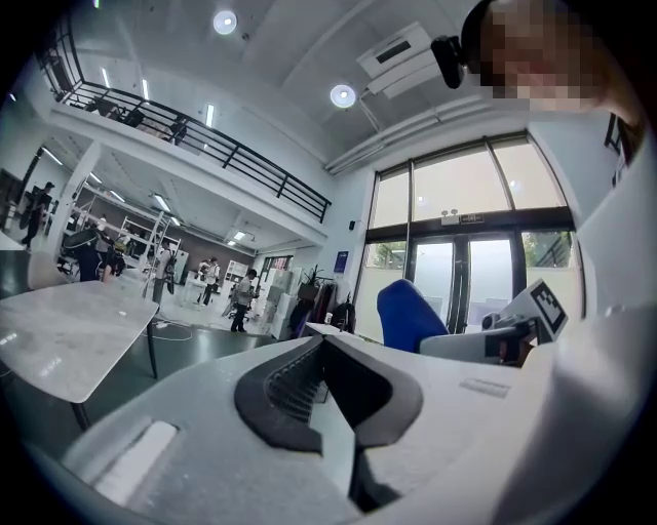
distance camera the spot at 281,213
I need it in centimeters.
The distance between the lens and the spot at 281,213 is 312.7 centimeters.
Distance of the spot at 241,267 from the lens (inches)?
Seen from the camera, the spot at 241,267 lies at a depth of 256.0 inches.
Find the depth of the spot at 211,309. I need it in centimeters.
Along the camera's viewing axis, the spot at 211,309 is 440.6 centimeters out.
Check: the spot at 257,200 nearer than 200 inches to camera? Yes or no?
yes
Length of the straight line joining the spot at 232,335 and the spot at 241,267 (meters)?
In the real scene, the spot at 232,335 and the spot at 241,267 are separated by 4.372 meters, point to point.
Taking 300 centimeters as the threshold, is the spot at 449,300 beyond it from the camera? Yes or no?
no
